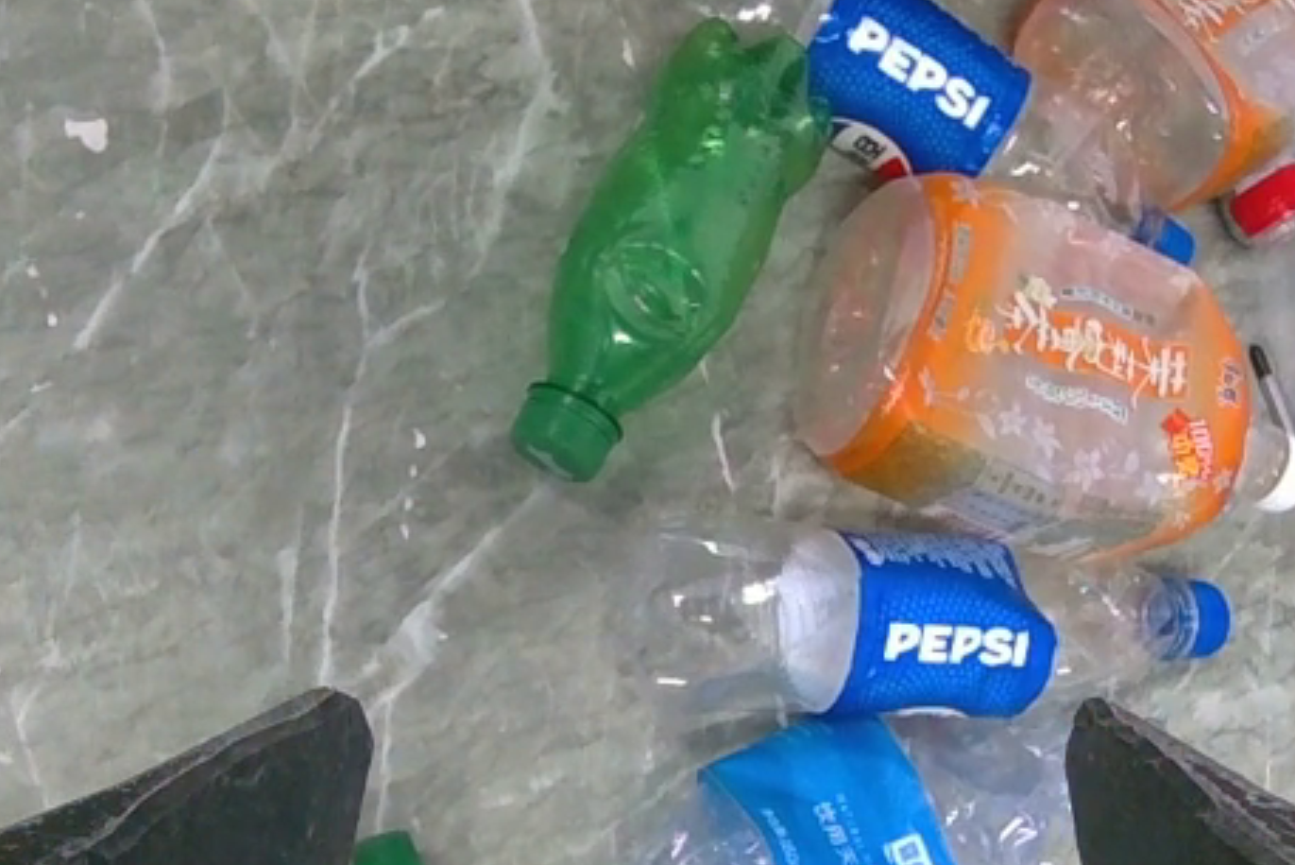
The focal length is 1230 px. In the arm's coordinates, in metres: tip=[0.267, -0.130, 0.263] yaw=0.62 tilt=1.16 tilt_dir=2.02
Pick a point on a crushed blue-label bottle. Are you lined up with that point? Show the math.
Crushed blue-label bottle: at (840, 855)
Spot straight below the gripper: (450, 813)
Offset right in the image ≈ 0.112 m
Offset up in the image ≈ -0.011 m
Image right, in the arm's axes = (cos(yaw), sin(yaw)) = (cos(0.62), sin(0.62)) = (0.814, 0.581)
Image up, in the arm's axes = (-sin(yaw), cos(yaw)) = (-0.581, 0.814)
Move = offset right * image right + offset up * image up = 0.112 * (0.814, 0.581) + (-0.011) * (-0.581, 0.814) = (0.098, 0.056) m
Target = tip + move = (0.267, -0.130) + (0.098, 0.056) = (0.365, -0.074) m
Length of the move = sqrt(0.098^2 + 0.056^2) = 0.113 m
Lined up (within 0.02 m)? 0.113 >= 0.02, so no
